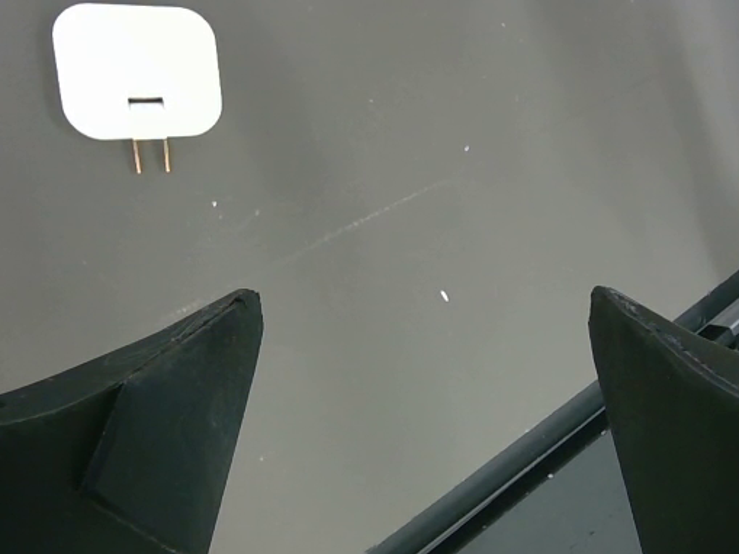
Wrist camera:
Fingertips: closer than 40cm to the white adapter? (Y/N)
Y
